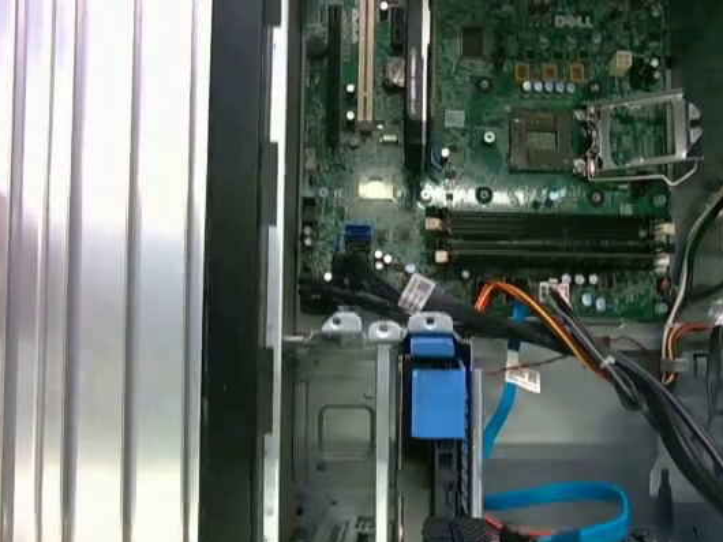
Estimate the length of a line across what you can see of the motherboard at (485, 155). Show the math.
True size ≈ 24.0 cm
Opposite edges: (303, 150), (681, 161)
Size in the image = sqrt((681 - 303)^2 + (161 - 150)^2) = 378 px
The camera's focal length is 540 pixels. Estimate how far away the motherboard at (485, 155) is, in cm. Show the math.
Distance from the camera = focal length * true size / size in the image = 540 * 24.0 / 378 = 34.3 cm
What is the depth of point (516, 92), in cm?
36.0
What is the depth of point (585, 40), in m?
0.363
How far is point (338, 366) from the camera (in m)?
0.361
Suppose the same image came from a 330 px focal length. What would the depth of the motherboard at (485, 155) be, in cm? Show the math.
Distance from the camera = focal length * true size / size in the image = 330 * 24.0 / 378 = 21.0 cm
